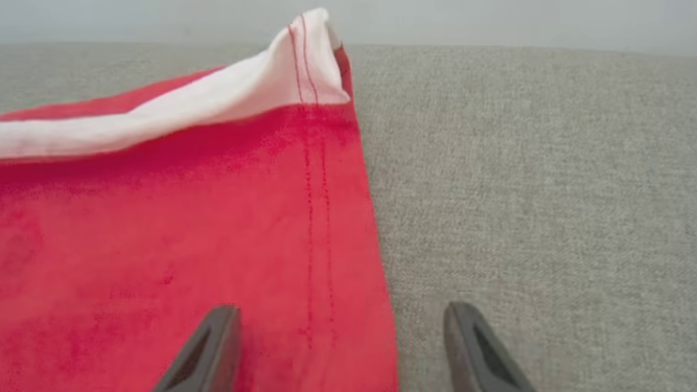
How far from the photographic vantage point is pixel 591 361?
11.3 centimetres

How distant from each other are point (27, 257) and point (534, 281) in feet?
0.50

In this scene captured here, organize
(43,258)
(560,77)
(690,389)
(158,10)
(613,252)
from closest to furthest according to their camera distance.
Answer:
1. (690,389)
2. (613,252)
3. (43,258)
4. (560,77)
5. (158,10)

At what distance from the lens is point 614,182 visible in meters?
0.16

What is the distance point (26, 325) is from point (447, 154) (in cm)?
14.0

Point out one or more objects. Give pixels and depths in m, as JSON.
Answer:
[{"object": "garment", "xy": [5, 307], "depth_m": 0.145}]

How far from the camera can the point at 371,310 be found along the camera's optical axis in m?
0.13

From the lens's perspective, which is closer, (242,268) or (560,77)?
(242,268)

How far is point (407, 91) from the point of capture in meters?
0.22

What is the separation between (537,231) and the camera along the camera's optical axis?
14.7 cm

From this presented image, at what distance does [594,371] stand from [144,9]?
42.6 cm

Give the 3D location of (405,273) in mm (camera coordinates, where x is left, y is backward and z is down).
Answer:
(-16, -142, 21)

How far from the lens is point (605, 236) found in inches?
5.62

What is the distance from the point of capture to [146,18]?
437 mm

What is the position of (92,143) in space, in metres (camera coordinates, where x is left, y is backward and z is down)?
(0.085, -0.179, -0.017)

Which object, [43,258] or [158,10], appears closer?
[43,258]

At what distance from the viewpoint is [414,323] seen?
13.0cm

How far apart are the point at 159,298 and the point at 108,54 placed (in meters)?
0.20
